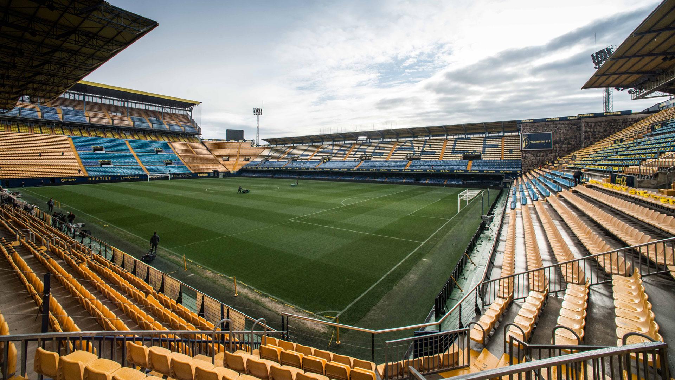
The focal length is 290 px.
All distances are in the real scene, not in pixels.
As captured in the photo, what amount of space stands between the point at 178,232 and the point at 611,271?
19707mm

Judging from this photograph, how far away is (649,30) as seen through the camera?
17.9 meters

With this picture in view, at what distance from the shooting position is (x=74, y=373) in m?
3.84

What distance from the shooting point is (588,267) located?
8.00 m

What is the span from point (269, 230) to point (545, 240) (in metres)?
14.2

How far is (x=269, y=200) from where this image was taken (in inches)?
1209

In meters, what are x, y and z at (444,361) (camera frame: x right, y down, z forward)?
(1.82, 2.90, 4.92)

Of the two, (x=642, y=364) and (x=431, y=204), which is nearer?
(x=642, y=364)

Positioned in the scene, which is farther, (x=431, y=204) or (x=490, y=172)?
(x=490, y=172)

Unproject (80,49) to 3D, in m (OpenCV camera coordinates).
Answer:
(-12.53, -6.86, 14.11)

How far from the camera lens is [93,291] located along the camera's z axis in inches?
336

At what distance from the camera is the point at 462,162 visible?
4969 centimetres

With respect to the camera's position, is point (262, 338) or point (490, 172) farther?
point (490, 172)

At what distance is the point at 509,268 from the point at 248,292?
28.4 ft

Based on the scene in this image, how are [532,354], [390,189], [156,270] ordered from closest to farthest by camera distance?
[532,354] < [156,270] < [390,189]

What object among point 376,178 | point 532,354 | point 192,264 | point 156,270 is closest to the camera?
point 532,354

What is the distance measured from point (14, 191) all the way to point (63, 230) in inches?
1154

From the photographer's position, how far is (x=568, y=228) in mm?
12484

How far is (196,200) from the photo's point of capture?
30.0 meters

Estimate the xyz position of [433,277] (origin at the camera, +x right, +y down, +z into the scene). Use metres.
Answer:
(3.79, 3.44, 11.45)

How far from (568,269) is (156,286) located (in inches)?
520

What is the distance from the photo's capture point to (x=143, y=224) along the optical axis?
64.8ft

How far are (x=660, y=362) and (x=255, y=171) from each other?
7260cm
